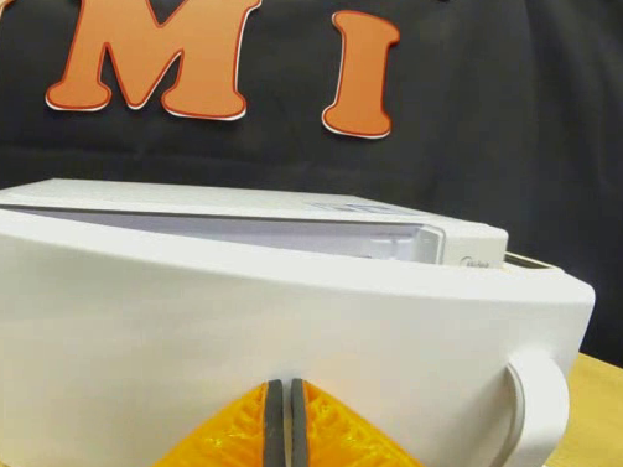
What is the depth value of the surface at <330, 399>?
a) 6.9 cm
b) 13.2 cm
b

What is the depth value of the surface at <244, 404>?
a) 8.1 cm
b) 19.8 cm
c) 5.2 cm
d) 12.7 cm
d

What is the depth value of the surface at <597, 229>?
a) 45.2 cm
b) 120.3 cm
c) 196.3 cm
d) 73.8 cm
d

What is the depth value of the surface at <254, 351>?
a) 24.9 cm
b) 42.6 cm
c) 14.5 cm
c

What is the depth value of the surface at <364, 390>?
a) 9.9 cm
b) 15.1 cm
b

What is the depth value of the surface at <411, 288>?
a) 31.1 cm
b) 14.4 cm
b

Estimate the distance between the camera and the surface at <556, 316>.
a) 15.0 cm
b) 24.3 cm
a

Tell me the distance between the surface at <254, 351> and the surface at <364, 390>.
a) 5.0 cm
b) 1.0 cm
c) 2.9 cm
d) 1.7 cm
a

